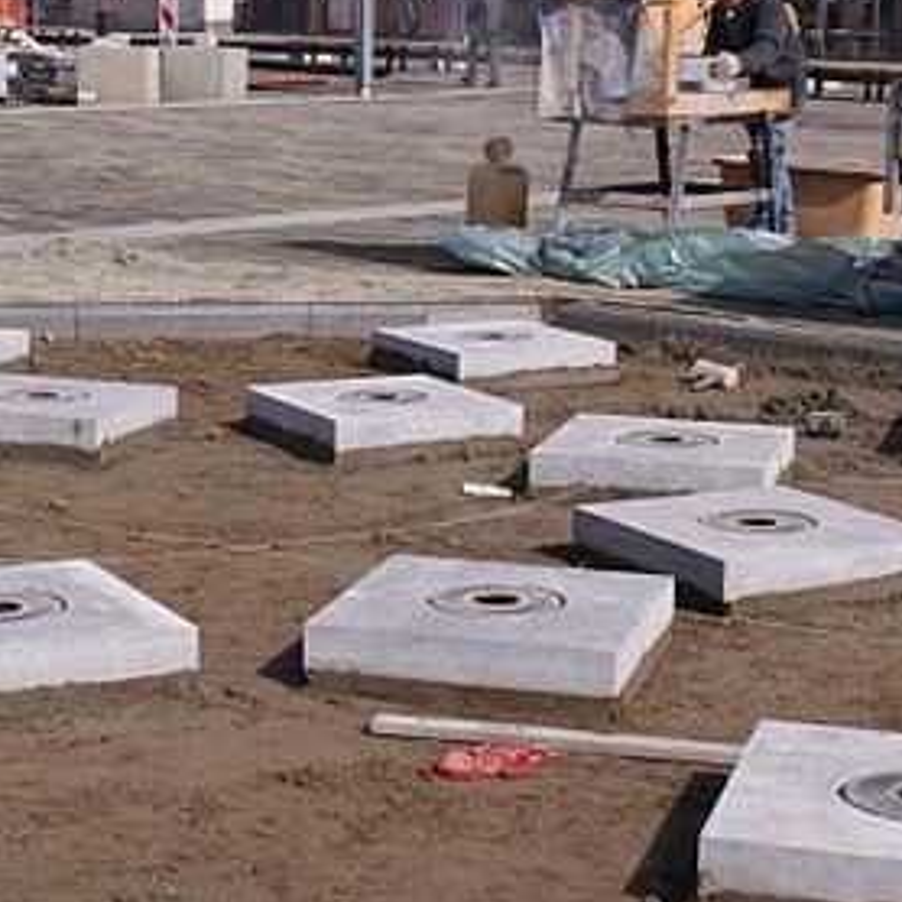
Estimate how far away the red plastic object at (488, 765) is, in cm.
559.8
